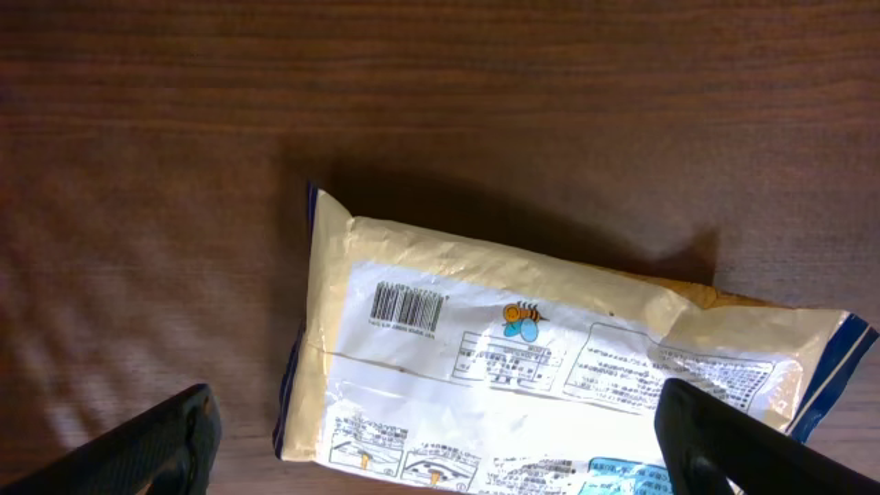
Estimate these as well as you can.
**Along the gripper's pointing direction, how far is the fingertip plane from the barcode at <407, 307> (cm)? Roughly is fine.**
7cm from the fingertips.

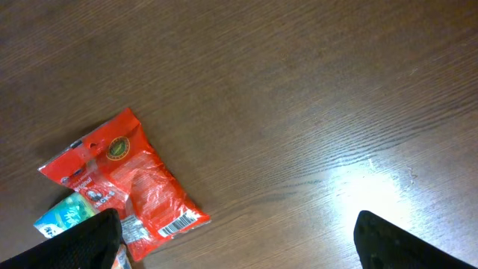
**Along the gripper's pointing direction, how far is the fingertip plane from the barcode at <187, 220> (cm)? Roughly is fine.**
15cm from the fingertips.

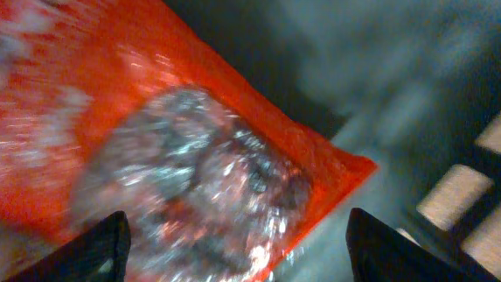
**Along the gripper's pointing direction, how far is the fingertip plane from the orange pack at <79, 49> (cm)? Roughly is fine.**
4cm from the fingertips.

